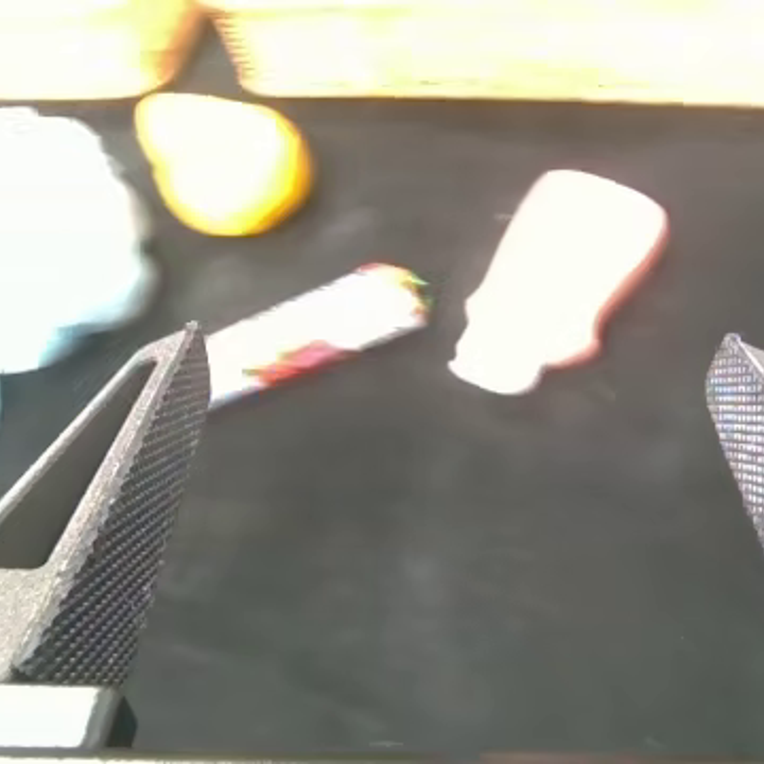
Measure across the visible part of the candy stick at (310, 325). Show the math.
Real size ~ 3.7 cm
Edges: (299, 296), (325, 362)
Size in pixels = sqrt((325 - 299)**2 + (362 - 296)**2) = 71 px
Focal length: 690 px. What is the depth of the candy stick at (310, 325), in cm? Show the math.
Depth = focal length * real size / size in pixels = 690 * 3.7 / 71 = 36.0 cm
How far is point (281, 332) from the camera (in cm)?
34.4
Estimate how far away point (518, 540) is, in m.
0.28
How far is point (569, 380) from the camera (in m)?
0.31
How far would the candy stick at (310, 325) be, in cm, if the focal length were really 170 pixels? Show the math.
Depth = focal length * real size / size in pixels = 170 * 3.7 / 71 = 8.9 cm
